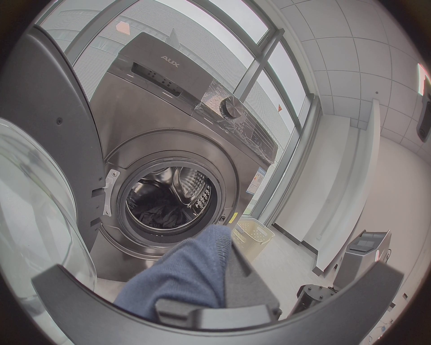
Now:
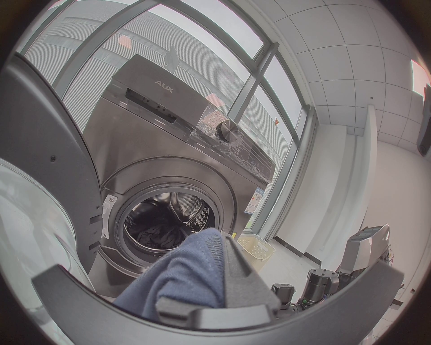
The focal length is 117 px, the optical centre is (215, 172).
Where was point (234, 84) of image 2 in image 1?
[236, 69]
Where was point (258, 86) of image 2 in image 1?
[262, 71]
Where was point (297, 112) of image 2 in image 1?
[301, 101]
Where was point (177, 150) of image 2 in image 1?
[181, 123]
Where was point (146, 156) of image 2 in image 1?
[151, 128]
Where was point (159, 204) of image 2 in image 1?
[161, 185]
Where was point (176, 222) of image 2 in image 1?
[178, 203]
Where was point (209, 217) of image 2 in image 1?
[210, 197]
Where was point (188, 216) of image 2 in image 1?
[189, 198]
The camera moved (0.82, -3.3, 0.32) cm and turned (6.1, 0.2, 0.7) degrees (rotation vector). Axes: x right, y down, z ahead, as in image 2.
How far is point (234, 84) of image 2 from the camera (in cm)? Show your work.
Match in image 1: (236, 69)
Lens distortion: too large to triangulate
Depth ≈ 112.2 cm
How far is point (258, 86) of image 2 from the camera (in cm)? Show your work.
Match in image 1: (262, 71)
Lens distortion: too large to triangulate
Depth ≈ 122.7 cm
